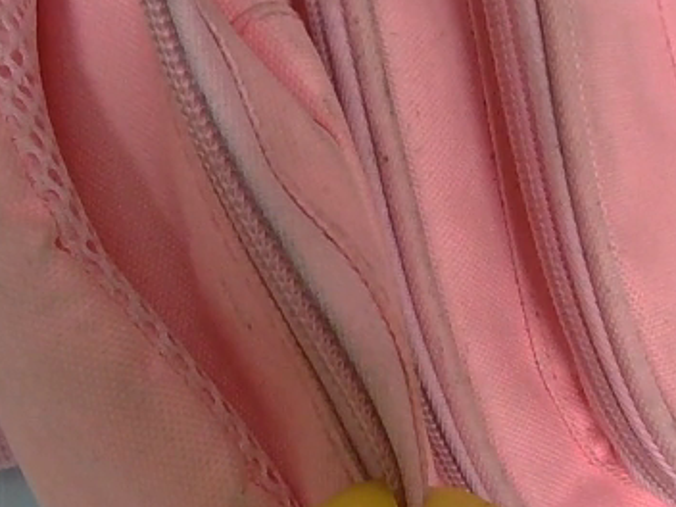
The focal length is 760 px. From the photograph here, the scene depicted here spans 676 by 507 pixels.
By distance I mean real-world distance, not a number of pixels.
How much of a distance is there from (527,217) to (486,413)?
0.101 ft

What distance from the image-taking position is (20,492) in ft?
0.534

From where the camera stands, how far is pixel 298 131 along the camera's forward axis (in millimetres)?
102

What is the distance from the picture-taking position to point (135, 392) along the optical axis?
0.101 meters

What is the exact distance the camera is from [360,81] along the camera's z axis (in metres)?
0.109

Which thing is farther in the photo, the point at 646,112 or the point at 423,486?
the point at 646,112

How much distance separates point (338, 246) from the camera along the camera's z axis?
9.9cm

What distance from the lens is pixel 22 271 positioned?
0.334 feet

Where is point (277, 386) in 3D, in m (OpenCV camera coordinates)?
(-0.008, 0.018, 0.105)

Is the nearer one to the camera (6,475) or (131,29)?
(131,29)

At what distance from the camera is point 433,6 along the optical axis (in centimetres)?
11.4

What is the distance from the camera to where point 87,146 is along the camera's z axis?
4.53 inches

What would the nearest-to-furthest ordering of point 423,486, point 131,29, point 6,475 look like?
point 423,486, point 131,29, point 6,475

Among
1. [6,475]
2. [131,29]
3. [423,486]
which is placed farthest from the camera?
[6,475]

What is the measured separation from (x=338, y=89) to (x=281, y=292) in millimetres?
31

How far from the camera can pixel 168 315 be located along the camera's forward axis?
11.1 centimetres

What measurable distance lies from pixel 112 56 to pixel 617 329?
85 mm

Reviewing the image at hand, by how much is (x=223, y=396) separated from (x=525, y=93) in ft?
0.206

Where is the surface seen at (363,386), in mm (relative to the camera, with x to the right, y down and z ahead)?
(3, 17, 97)

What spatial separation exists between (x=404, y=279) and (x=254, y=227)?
0.077 ft

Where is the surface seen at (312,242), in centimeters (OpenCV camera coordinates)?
(-0.3, -0.1, 10.0)

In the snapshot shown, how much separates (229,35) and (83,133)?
28 millimetres

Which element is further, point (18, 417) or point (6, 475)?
point (6, 475)
